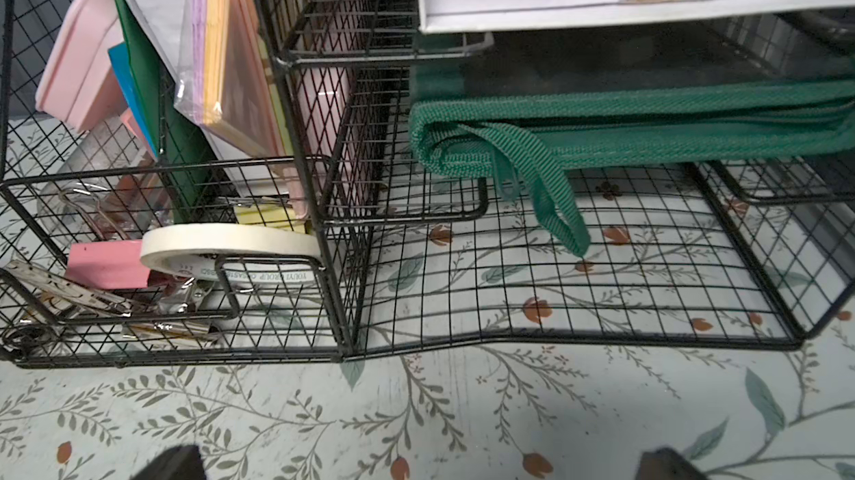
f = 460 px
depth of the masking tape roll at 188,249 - 18.9 cm.
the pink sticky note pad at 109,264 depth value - 24.8 cm.
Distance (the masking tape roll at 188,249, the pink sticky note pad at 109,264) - 9.4 cm.
